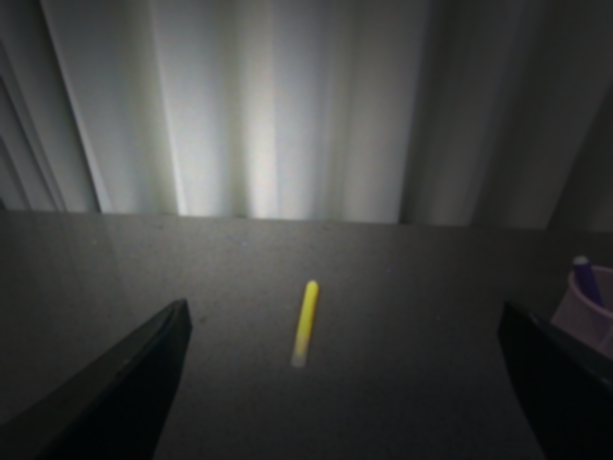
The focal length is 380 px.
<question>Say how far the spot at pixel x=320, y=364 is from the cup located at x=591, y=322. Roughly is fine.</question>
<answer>28 centimetres</answer>
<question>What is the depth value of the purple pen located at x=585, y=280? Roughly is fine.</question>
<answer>40 centimetres</answer>
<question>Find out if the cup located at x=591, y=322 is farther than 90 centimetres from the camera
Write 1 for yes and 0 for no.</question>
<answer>0</answer>
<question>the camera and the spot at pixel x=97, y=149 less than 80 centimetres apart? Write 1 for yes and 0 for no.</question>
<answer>1</answer>
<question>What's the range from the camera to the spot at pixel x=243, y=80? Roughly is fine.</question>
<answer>56 centimetres</answer>
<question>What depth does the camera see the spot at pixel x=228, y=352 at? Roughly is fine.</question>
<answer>42 centimetres</answer>
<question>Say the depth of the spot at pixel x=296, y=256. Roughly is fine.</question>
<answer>58 centimetres</answer>
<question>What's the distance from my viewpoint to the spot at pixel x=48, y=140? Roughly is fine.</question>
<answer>58 centimetres</answer>
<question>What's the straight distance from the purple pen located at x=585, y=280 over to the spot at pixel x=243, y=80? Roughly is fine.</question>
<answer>50 centimetres</answer>
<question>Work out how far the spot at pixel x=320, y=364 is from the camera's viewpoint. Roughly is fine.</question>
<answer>41 centimetres</answer>
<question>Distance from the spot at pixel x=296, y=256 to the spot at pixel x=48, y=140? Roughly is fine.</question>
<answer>42 centimetres</answer>
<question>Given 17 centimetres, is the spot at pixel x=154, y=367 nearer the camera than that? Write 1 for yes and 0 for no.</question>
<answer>1</answer>
